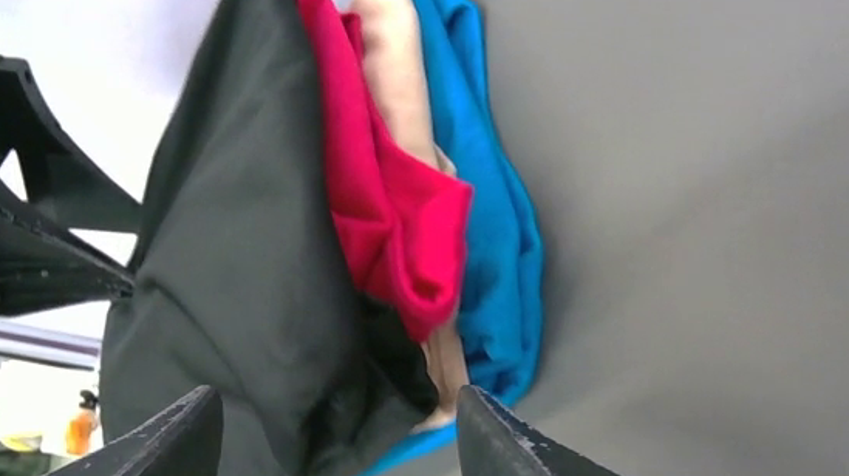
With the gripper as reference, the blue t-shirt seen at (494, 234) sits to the right.
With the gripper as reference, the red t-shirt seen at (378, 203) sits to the right.
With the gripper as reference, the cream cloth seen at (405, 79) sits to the right.
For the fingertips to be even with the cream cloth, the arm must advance fifteen centimetres.
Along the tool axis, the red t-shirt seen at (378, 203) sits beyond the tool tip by eight centimetres.
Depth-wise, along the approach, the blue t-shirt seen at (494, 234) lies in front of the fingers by eight centimetres.
